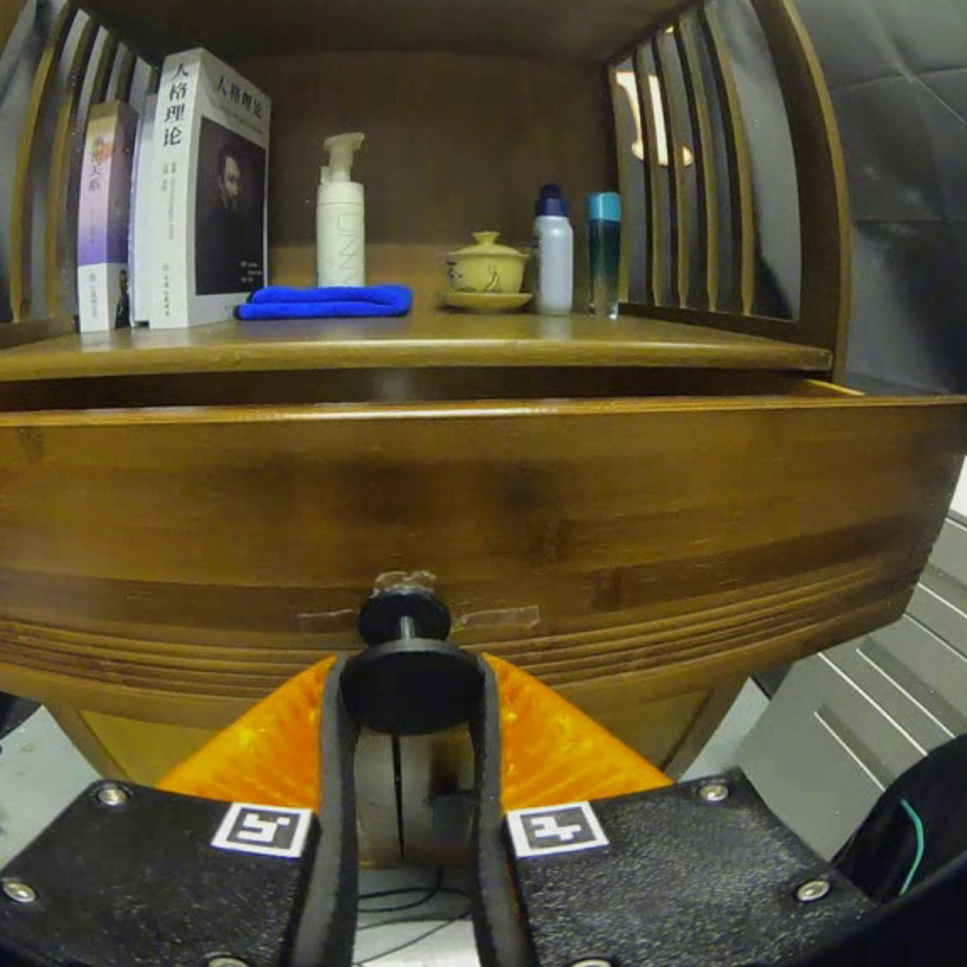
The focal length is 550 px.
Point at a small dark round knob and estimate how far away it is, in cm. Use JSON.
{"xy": [406, 659], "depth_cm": 11.7}
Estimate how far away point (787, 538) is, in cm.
15.5
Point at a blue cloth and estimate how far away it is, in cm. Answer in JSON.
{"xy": [325, 302], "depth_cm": 42.8}
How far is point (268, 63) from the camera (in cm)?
47.2
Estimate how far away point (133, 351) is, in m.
0.244
